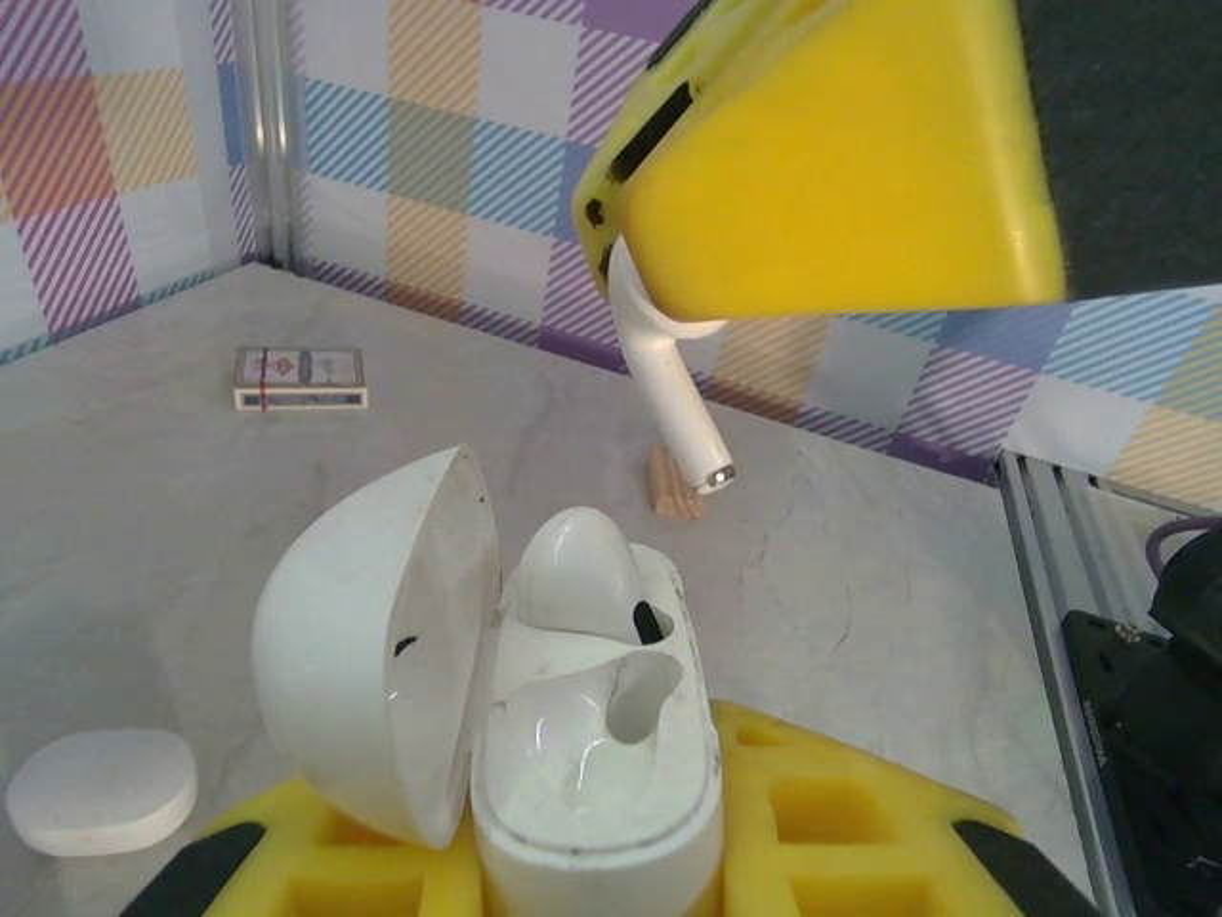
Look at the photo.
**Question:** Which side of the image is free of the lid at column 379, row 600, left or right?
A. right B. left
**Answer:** A. right

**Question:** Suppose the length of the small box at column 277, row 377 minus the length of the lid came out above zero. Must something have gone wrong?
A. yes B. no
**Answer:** B. no

